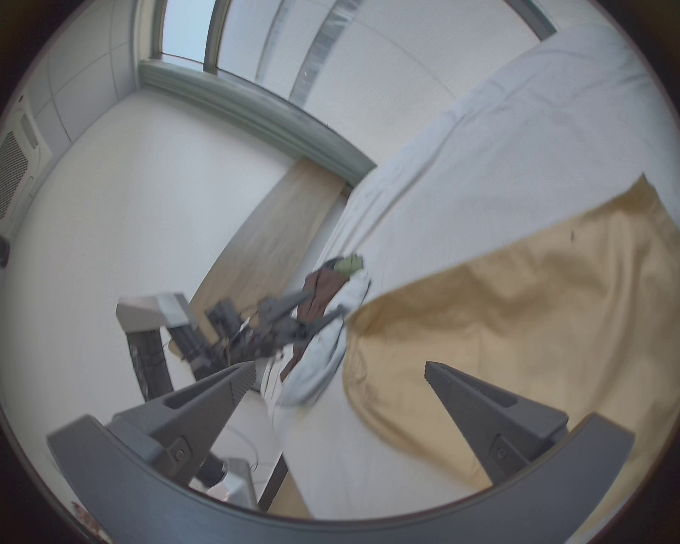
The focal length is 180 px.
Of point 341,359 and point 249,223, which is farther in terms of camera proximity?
point 249,223

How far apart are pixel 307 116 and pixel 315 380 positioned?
1513 mm

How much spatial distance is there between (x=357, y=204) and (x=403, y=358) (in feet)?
2.976

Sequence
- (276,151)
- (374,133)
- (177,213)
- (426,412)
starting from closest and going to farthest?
(426,412) → (177,213) → (374,133) → (276,151)

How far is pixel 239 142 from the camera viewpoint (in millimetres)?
1099

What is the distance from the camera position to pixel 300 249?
105.6 centimetres

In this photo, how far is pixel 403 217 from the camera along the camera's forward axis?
18.55 inches

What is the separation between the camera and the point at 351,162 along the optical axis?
117.0 cm

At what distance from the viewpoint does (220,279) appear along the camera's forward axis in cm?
84.0

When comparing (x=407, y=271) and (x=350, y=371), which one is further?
(x=407, y=271)

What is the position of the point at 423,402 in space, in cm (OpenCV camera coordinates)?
(8.7, 13.4, 15.5)

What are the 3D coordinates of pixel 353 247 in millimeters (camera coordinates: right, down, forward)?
(52, -97, 678)

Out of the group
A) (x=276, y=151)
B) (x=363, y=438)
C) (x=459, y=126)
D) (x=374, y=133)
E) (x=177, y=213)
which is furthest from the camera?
(x=276, y=151)

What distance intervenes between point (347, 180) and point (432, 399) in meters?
1.446

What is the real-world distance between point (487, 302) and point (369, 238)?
47.1 cm

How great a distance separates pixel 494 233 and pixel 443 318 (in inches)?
5.83

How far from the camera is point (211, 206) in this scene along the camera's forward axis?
93.9 centimetres

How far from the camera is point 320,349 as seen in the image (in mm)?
419

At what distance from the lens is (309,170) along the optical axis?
48.12 inches

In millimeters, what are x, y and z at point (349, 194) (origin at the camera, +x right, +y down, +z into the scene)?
(80, -622, 1391)

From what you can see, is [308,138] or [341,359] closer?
[341,359]

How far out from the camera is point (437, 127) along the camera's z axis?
587 millimetres

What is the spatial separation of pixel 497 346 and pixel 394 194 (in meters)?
0.591
